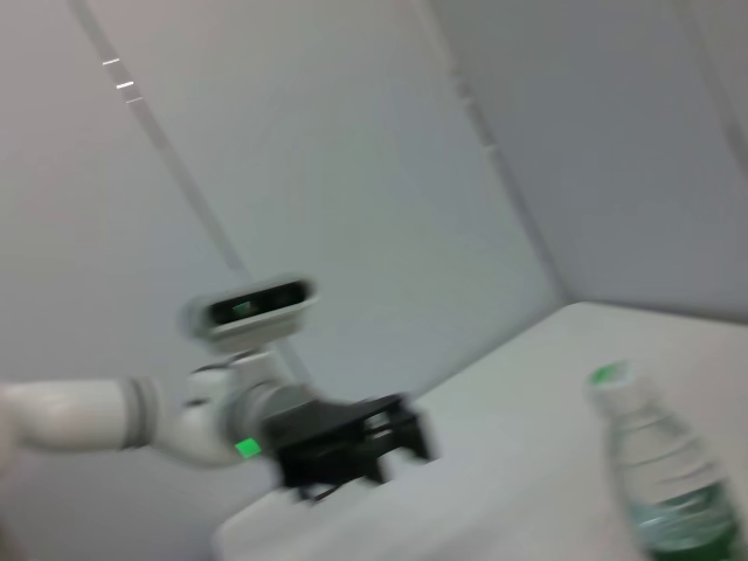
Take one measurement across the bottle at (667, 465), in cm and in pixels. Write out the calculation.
Real size ≈ 5.3 cm
Edge pixels: (616, 487), (707, 449)
Apparent size = √((707 - 616)² + (487 - 449)²) = 99 px
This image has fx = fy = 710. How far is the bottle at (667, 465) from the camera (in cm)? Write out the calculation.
Depth = focal length × real size / apparent size = 710 × 5.3 / 99 = 38.0 cm
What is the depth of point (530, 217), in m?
1.014
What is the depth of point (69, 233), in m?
0.805
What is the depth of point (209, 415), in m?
0.538
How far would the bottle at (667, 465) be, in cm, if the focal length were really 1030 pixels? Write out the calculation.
Depth = focal length × real size / apparent size = 1030 × 5.3 / 99 = 55.1 cm
